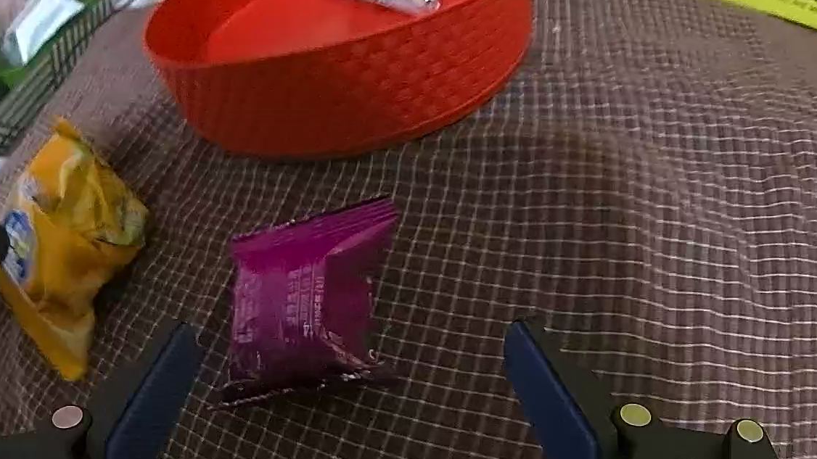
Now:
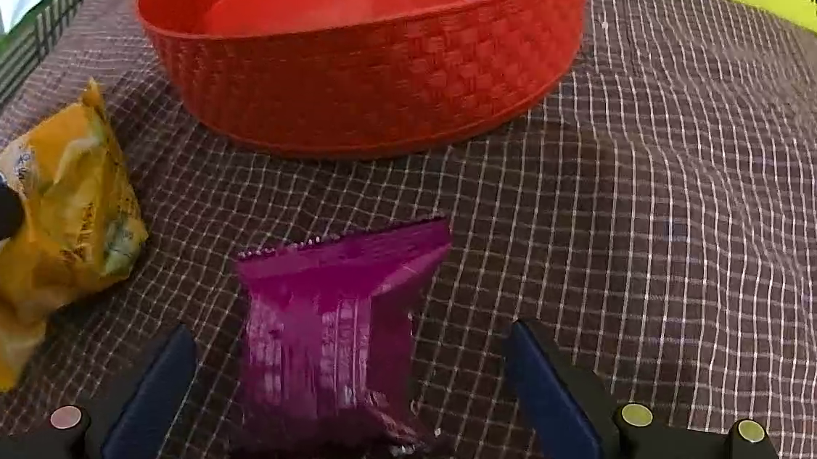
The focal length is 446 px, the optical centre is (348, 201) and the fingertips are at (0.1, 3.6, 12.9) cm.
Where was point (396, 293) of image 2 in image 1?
[348, 255]
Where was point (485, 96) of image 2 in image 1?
[439, 99]
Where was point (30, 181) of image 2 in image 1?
[42, 200]
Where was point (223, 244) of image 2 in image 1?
[222, 233]
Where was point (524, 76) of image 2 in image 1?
[471, 79]
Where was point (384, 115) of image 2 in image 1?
[354, 120]
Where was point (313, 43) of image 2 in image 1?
[293, 63]
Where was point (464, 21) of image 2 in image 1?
[417, 35]
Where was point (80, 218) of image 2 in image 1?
[90, 216]
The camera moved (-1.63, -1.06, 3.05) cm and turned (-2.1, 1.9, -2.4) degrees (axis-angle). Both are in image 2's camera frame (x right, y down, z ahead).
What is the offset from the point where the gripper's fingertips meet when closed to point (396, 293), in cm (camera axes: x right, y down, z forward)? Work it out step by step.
Same point in image 1: (348, 255)
Lens distortion: small
Corrected for the turn = (348, 255) rotated by (2.1, -1.9, 2.4) degrees = (331, 238)
Disparity in x = 331 - 396 = -65 px
Pixels from centre = 331 - 348 = -17 px
Depth = (focal length * move right - pixels from centre * move ahead) / disparity = (446 * (-1.63) - (-17) * 3.05) / (-65) = (-726.98 - (-51.85)) / (-65) = -675.13 / (-65) = 10.4 cm
Right of the camera = (x - centre x) * depth / focal length = (396 - 348) * 10.4 / 446 = 1.1 cm
Down from the camera = (y - centre y) * depth / focal length = (293 - 201) * 10.4 / 446 = 2.1 cm
Offset = (right, down, depth) - fingertips = (1.1, 2.1, 10.4) - (0.1, 3.6, 12.9) = (1.0, -1.5, -2.5) cm
Between the fingers? no
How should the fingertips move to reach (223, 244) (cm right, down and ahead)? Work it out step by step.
Same point in image 1: (222, 233)
Lens distortion: small
Corrected for the turn = (222, 233) rotated by (2.1, -1.9, 2.4) degrees = (205, 211)
Disparity in y = 211 - 244 = -33 px
Pixels from centre = 211 - 201 = 10 px
Depth = (focal length * move down - pixels from centre * move ahead) / disparity = (446 * (-1.06) - 10 * 3.05) / (-33) = (-472.76 - 30.5) / (-33) = -503.26 / (-33) = 15.3 cm
Right of the camera = (x - centre x) * depth / focal length = (223 - 348) * 15.3 / 446 = -4.3 cm
Down from the camera = (y - centre y) * depth / focal length = (244 - 201) * 15.3 / 446 = 1.5 cm
Offset = (right, down, depth) - fingertips = (-4.3, 1.5, 15.3) - (0.1, 3.6, 12.9) = (-4.4, -2.1, 2.4) cm
Between the fingers? no
